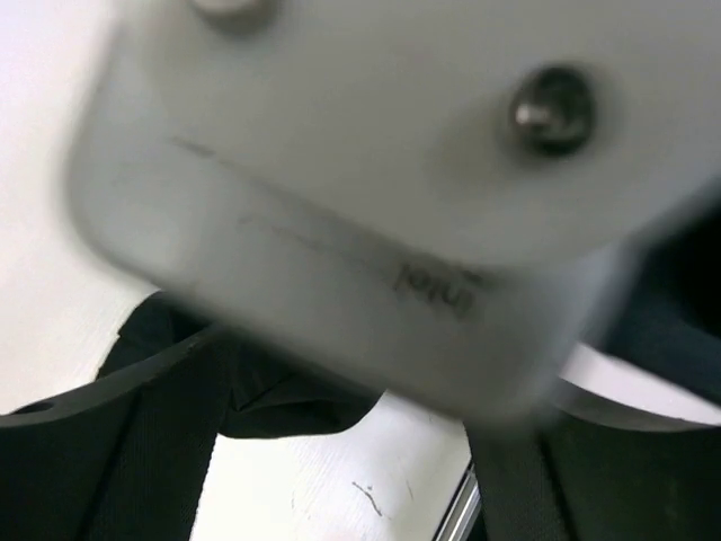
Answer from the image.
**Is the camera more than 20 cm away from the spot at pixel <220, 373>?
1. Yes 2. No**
2

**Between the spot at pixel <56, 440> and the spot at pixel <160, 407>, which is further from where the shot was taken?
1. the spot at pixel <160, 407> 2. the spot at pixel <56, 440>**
1

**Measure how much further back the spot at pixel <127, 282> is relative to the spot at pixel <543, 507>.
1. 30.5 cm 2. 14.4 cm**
1

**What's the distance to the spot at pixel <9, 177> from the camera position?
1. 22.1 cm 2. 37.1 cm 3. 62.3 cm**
2

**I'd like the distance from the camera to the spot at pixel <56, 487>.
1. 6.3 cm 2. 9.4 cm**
1

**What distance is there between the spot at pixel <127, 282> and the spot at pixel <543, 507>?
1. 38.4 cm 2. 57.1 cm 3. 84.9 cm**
1

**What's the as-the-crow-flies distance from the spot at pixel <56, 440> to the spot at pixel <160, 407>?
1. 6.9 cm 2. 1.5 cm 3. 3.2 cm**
3

